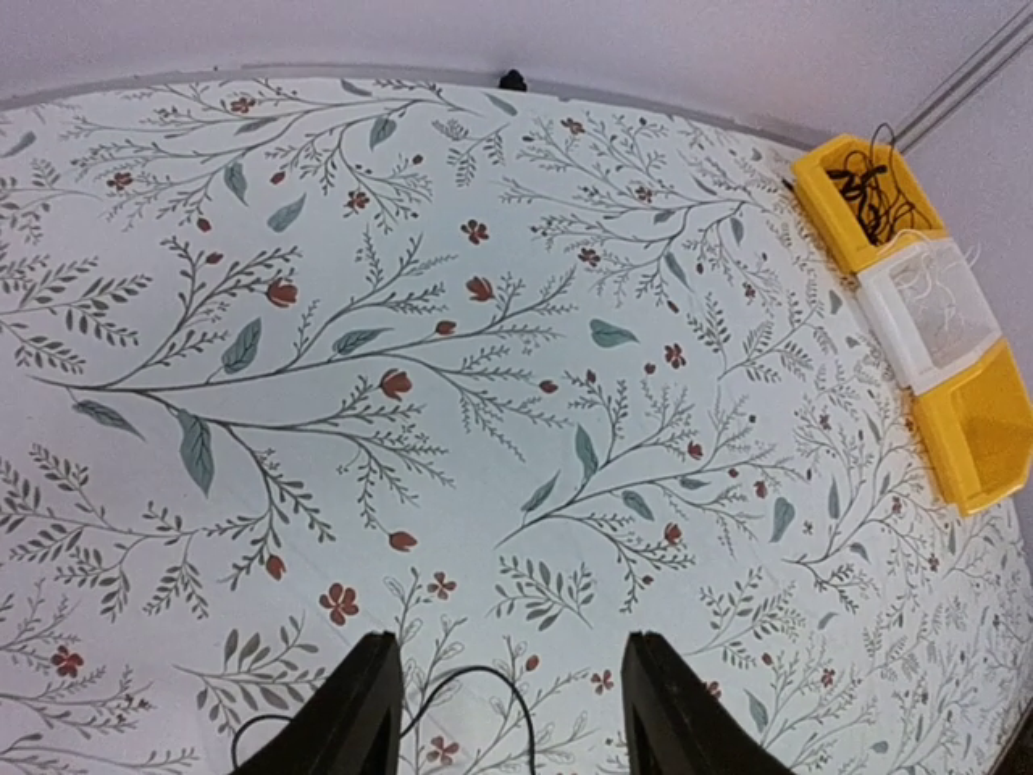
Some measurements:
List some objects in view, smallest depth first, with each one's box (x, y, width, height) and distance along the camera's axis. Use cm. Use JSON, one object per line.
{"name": "white plastic bin", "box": [857, 239, 144, 155], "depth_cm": 40.8}
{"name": "yellow plastic bin", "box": [793, 136, 154, 138], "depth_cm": 43.0}
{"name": "black cable", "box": [828, 123, 105, 122], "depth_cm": 46.8}

